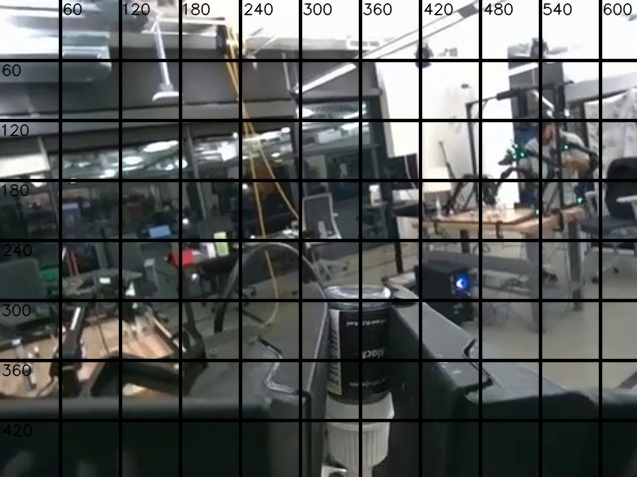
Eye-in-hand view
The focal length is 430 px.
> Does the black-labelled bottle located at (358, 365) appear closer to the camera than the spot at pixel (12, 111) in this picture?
Yes.
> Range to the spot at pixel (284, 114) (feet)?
16.2 ft.
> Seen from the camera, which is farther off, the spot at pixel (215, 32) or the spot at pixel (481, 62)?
The spot at pixel (481, 62).
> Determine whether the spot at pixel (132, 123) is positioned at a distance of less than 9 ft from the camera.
No.
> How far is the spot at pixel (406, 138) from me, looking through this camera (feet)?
17.0 ft.
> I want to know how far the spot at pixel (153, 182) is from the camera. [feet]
14.0 ft.
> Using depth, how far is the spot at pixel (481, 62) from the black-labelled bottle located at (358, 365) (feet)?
18.0 ft.
